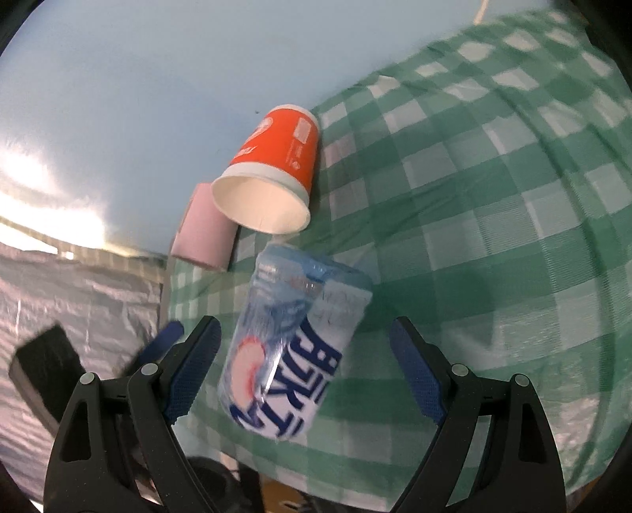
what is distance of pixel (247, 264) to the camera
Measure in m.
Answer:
Its depth is about 0.265 m.
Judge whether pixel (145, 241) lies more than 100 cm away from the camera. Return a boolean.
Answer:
false
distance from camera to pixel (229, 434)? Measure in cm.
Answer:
20.9 cm.
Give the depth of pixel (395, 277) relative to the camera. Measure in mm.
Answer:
Pixel (395, 277) sits about 145 mm away.
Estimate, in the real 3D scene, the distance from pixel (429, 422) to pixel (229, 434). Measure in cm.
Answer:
Around 21.8 cm.
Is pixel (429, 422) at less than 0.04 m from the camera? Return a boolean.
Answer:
false
